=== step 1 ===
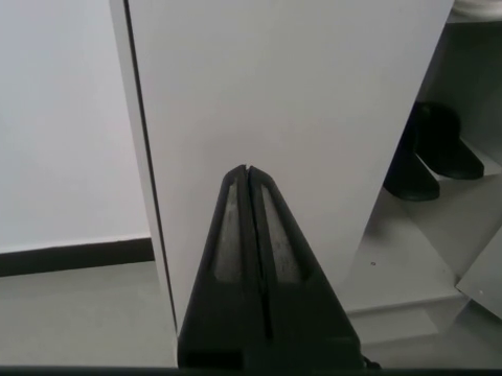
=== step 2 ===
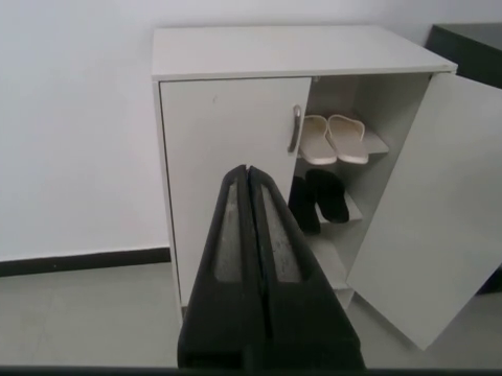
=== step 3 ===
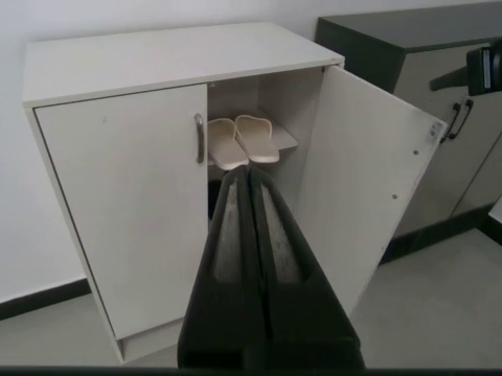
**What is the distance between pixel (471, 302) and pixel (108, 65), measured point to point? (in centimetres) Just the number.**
150.5

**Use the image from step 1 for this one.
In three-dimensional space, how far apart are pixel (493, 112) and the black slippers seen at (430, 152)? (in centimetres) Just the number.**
12.6

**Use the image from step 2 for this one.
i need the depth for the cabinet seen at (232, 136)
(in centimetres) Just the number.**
68.4

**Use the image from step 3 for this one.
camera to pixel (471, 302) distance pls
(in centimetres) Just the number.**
138.5

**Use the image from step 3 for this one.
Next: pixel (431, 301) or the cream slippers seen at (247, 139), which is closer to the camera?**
cream slippers seen at (247, 139)

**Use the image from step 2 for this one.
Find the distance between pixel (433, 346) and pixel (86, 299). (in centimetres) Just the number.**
121.7

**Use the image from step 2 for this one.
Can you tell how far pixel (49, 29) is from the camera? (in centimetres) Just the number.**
77.6

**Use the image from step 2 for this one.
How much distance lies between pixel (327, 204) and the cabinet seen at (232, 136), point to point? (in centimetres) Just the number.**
50.5

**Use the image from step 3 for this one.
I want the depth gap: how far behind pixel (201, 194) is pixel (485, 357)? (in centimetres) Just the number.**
49.2

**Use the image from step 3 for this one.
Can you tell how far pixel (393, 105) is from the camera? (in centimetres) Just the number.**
62.5

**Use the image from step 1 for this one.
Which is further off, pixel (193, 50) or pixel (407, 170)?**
pixel (407, 170)

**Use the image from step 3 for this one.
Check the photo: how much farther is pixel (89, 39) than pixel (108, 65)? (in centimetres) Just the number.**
13.1

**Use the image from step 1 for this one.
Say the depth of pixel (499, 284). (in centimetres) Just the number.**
62.5

